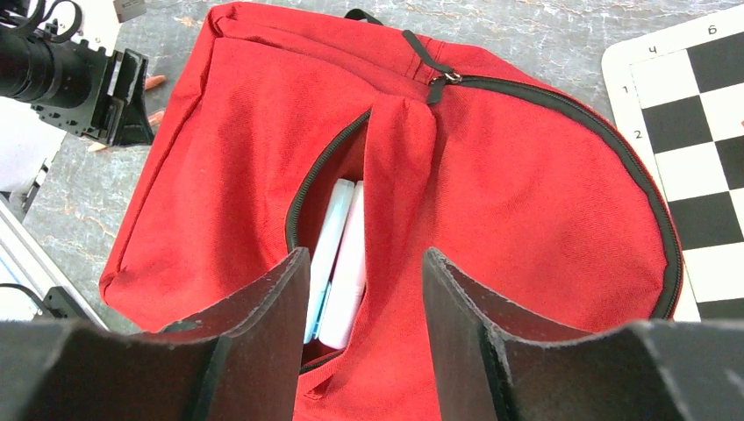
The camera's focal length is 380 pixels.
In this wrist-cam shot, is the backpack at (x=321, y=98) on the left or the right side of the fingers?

That's left.

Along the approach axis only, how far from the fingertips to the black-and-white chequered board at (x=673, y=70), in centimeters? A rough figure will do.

The black-and-white chequered board at (x=673, y=70): 18 centimeters.

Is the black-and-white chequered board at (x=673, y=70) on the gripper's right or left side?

Right, as far as I can tell.

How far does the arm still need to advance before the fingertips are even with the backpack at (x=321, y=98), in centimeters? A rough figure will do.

Roughly 14 centimeters ahead of the tips.

